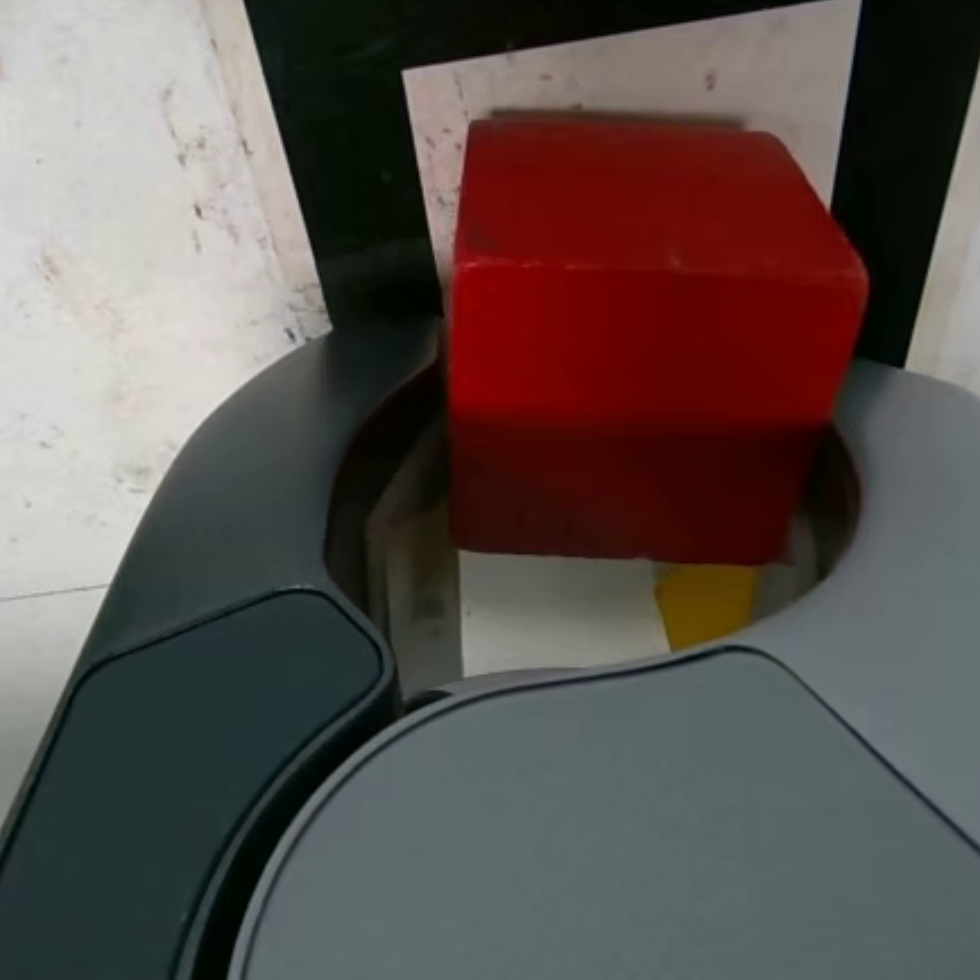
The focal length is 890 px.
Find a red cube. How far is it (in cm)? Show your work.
Location: (652, 327)
Endpoints: (449, 327), (854, 349)
Apparent span = √((854 - 449)² + (349 - 327)²) = 406 px
True span ≈ 4.1 cm
Depth = focal length × true span / apparent span = 890 × 4.1 / 406 = 9.0 cm
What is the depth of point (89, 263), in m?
0.13
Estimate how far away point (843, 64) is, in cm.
11.9
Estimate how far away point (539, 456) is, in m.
0.10
